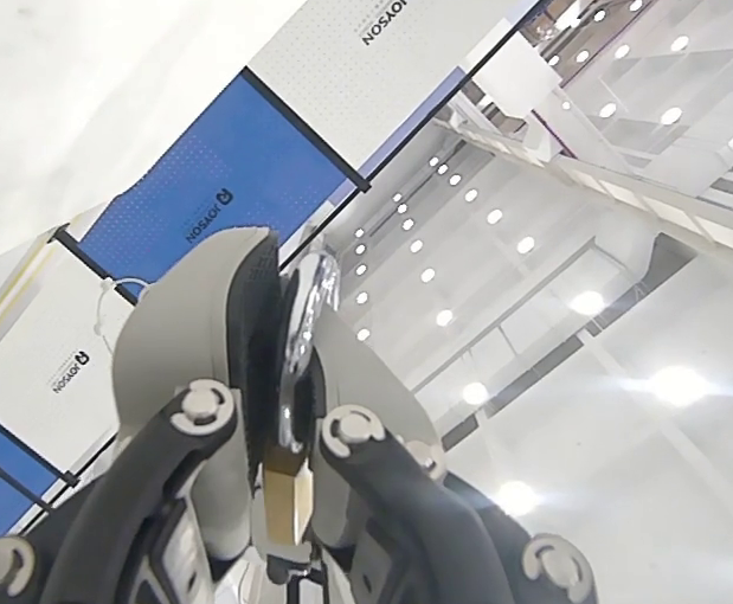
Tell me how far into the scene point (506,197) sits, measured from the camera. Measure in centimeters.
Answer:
1214
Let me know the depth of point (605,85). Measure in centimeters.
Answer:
1209
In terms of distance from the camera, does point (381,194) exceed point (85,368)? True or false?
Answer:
True
